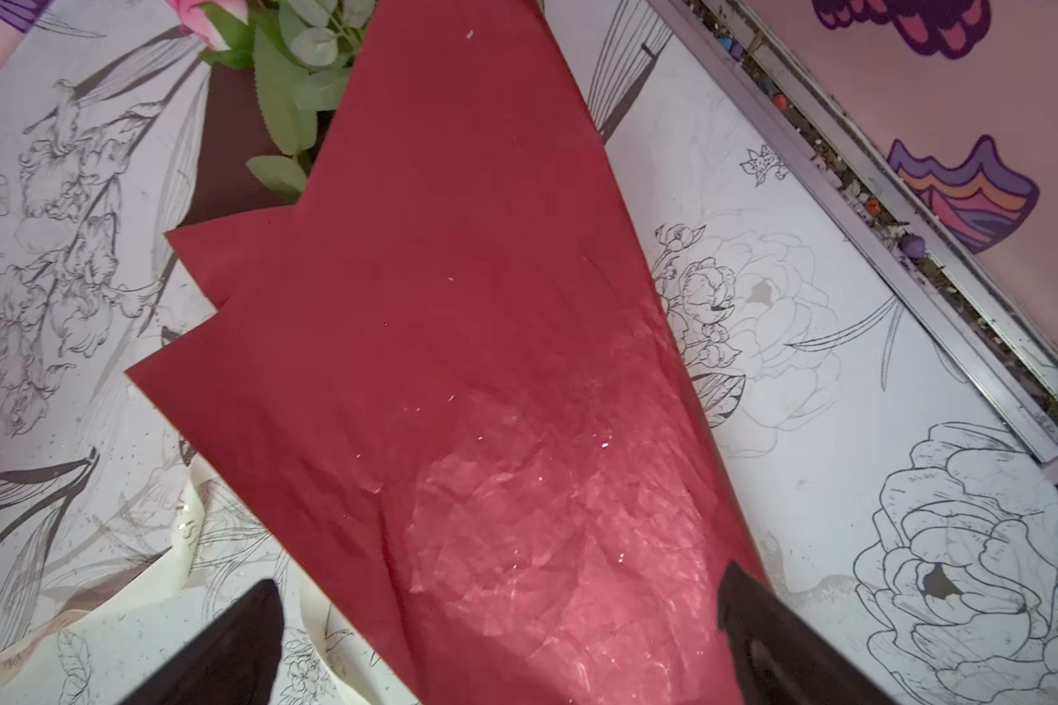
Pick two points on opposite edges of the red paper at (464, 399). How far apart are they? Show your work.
Real span ≈ 21.3 cm
Edge pixels: (233, 487), (665, 323)
Span in pixels = √((665 − 233)² + (487 − 323)²) = 462 px
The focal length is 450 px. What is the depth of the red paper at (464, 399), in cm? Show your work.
Depth = focal length × real span / span in pixels = 450 × 21.3 / 462 = 20.7 cm
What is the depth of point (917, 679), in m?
0.22
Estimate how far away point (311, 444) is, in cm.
22.4
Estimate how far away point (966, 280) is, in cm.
25.1
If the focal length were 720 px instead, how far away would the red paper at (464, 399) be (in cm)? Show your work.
Depth = focal length × real span / span in pixels = 720 × 21.3 / 462 = 33.2 cm
